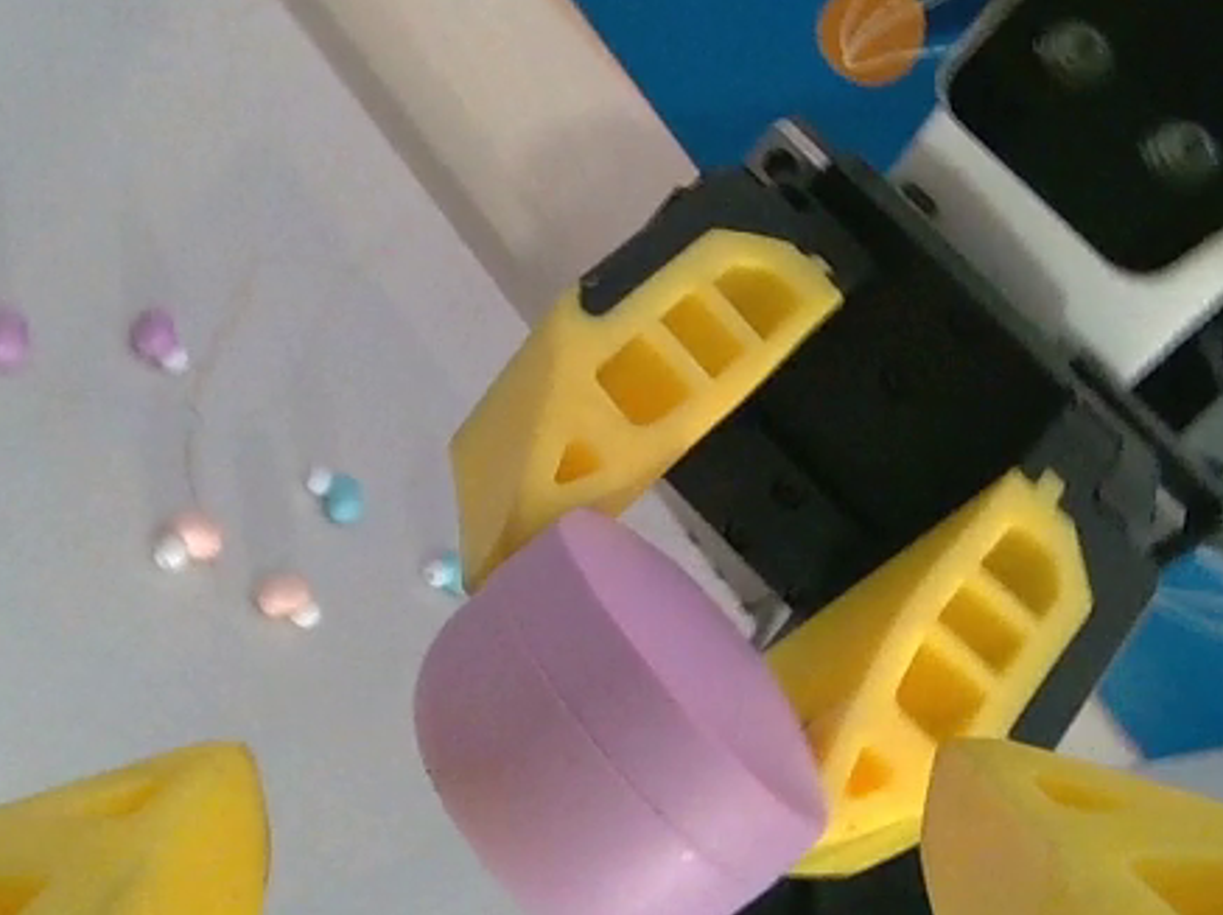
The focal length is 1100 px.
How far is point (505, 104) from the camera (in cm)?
74.3
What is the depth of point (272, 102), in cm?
62.6
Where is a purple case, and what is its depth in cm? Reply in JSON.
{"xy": [605, 768], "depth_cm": 9.1}
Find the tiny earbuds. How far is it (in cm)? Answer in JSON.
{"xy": [284, 600], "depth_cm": 42.8}
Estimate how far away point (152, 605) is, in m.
0.391
